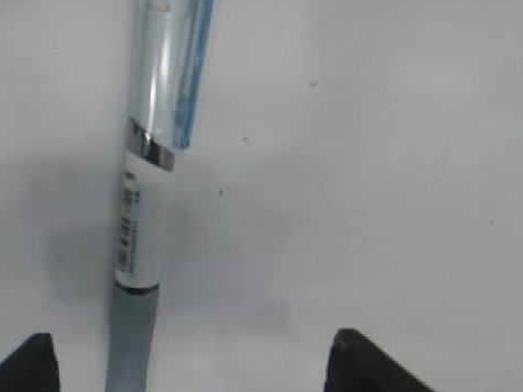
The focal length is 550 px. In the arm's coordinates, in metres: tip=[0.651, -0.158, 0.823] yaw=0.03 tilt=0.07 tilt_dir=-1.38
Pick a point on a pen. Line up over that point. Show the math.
Pen: at (139, 242)
Going straight down, the gripper lands at: (186, 266)
Offset right in the image ~ -0.012 m
Offset up in the image ~ 0.012 m
Image right, in the arm's axes = (cos(yaw), sin(yaw)) = (cos(0.03), sin(0.03)) = (1.000, 0.030)
Image up, in the arm's axes = (-sin(yaw), cos(yaw)) = (-0.030, 1.000)
Move = offset right * image right + offset up * image up = -0.012 * (1.000, 0.030) + 0.012 * (-0.030, 1.000) = (-0.012, 0.012) m
Target = tip + move = (0.651, -0.158) + (-0.012, 0.012) = (0.639, -0.146) m
Distance to move = sqrt((-0.012)**2 + 0.012**2) = 0.017 m
Already lined up (within 0.02 m)? 0.017 < 0.02, so yes
